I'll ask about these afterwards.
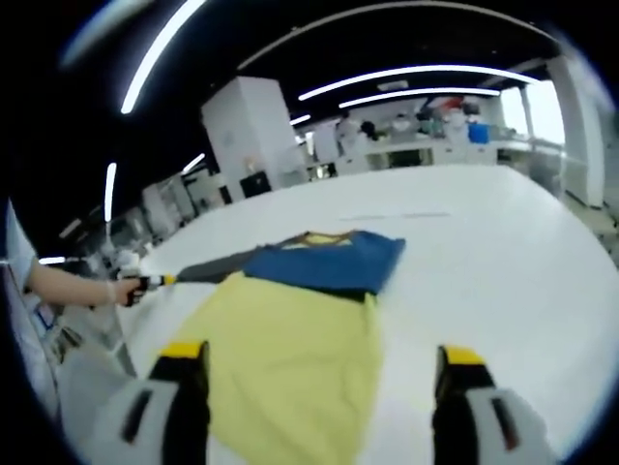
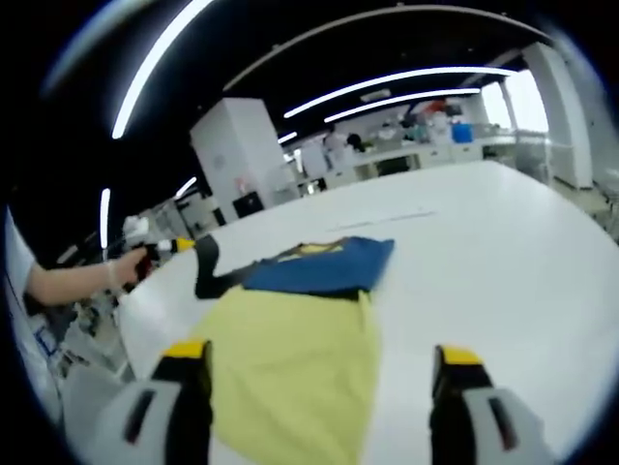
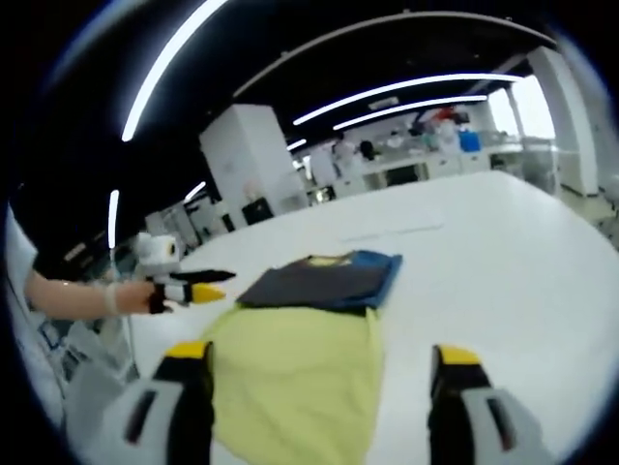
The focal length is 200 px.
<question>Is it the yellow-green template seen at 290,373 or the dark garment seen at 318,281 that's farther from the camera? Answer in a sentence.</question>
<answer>I think the dark garment.</answer>
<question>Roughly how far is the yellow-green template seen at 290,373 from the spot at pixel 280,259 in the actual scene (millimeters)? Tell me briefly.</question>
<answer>Just about 420 mm.</answer>
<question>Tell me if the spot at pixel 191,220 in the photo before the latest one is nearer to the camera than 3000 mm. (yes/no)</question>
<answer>no</answer>
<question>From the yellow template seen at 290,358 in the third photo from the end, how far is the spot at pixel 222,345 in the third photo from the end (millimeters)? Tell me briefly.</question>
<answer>roughly 118 mm</answer>
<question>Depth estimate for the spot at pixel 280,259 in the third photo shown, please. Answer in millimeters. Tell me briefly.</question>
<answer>610 mm or so.</answer>
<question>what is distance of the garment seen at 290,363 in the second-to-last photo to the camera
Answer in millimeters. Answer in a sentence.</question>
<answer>I'd estimate 212 mm.</answer>
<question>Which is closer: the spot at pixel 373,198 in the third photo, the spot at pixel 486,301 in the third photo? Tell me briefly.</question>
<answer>The spot at pixel 486,301 in the third photo.</answer>
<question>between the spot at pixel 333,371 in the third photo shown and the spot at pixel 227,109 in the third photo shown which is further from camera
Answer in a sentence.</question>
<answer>The spot at pixel 227,109 in the third photo shown is the farther one.</answer>
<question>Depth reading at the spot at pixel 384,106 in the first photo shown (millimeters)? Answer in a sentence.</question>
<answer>It's about 5153 mm away.</answer>
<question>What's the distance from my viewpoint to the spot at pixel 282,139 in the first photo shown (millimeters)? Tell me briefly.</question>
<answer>2875 mm from the camera.</answer>
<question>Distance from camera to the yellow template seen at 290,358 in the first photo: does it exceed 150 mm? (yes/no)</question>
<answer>yes</answer>
